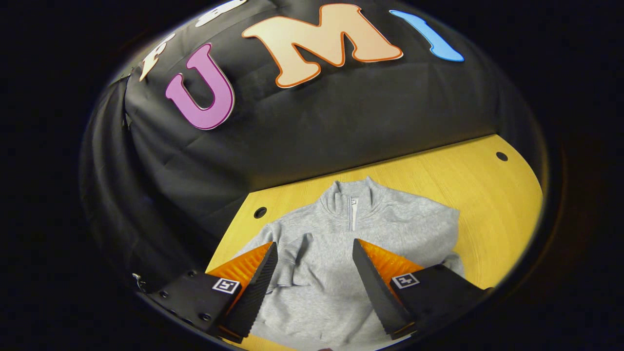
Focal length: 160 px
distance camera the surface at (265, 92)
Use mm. Somewhere near 329 millimetres.
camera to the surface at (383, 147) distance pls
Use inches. I'd estimate 16 inches.
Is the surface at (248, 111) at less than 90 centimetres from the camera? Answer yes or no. Yes.
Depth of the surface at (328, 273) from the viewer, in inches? Close to 8 inches.
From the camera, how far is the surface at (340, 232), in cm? 27 centimetres from the camera.
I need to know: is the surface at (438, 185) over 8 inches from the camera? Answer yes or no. Yes.
